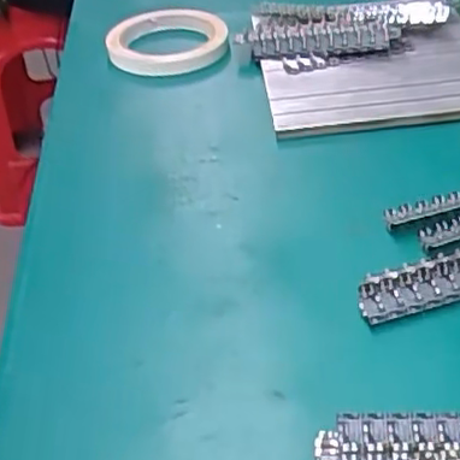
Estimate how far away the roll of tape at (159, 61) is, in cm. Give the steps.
Edges: (106, 49), (228, 34)
Actual span ≈ 10.5 cm
Apparent span = √((228 - 106)² + (49 - 34)²) = 123 px
Focal length ≈ 760 px
Depth = focal length × actual span / apparent span = 760 × 10.5 / 123 = 64.9 cm
